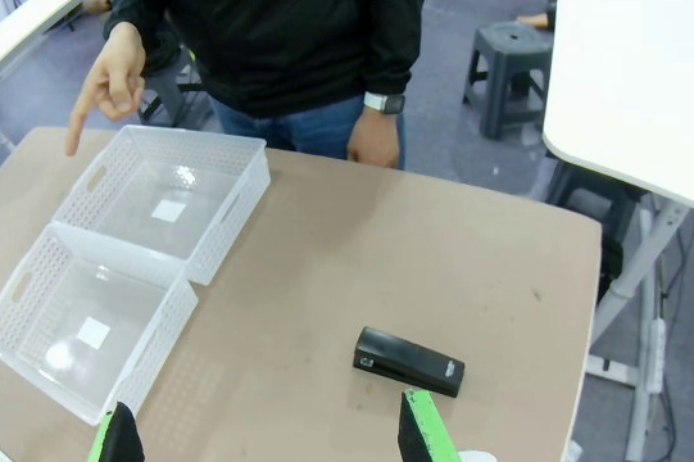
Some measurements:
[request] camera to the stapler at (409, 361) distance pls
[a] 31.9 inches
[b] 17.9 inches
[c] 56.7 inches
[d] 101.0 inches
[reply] [b] 17.9 inches
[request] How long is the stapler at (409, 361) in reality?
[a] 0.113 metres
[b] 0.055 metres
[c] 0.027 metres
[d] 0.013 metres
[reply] [a] 0.113 metres
